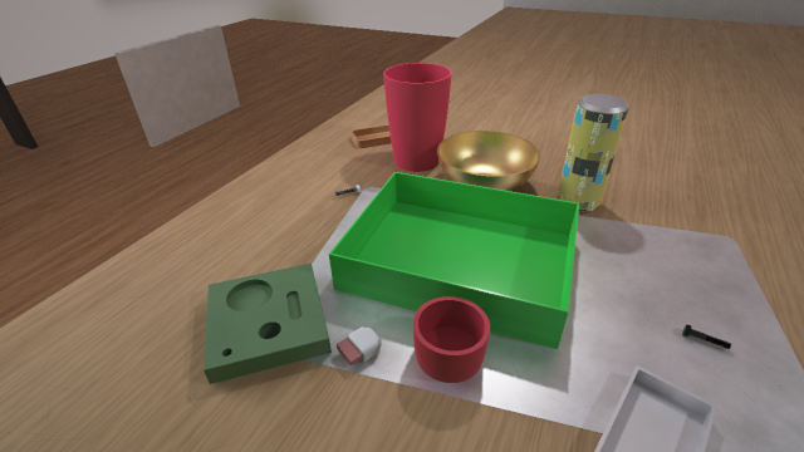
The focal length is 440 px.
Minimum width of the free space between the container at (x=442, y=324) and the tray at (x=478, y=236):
0.006 m
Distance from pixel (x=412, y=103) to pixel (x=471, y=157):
0.123 m
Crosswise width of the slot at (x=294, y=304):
0.011 m
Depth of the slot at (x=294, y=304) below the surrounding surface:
0.004 m
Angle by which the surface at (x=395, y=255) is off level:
0°
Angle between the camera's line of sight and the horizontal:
36°
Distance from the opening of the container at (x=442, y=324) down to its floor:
0.032 m
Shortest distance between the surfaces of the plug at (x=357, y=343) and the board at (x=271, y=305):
0.005 m
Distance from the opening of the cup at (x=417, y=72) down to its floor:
0.128 m
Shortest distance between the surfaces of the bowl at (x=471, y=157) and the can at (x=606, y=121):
0.029 m
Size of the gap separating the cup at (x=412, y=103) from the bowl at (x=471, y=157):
0.011 m
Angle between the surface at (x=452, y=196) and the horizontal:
90°
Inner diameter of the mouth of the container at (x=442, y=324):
0.054 m
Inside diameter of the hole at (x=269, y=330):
0.019 m
